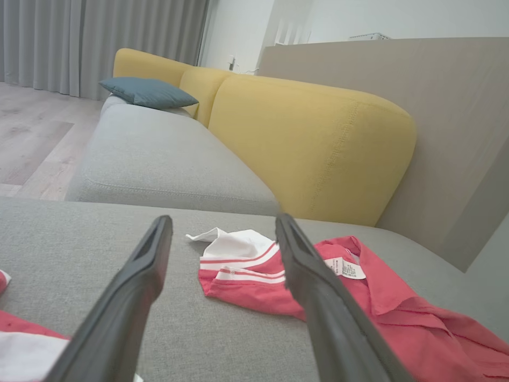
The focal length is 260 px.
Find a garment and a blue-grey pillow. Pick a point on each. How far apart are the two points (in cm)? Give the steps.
Garment: pixel (447, 348), depth ≈ 26.8 cm
Blue-grey pillow: pixel (151, 93), depth ≈ 158.5 cm
Difference in the image plane ≈ 105.0 cm
Depth difference = 158.5 - 26.8 = 131.7 cm
Straight-line distance = sqrt(difference in the image plane^2 + depth difference^2) = sqrt(105.0^2 + 131.7^2) = 168.4 cm
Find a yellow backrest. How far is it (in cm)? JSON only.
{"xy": [321, 138], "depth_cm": 70.5}
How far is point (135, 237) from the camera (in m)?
0.359
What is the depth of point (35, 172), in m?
1.229
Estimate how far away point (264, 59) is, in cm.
174.5
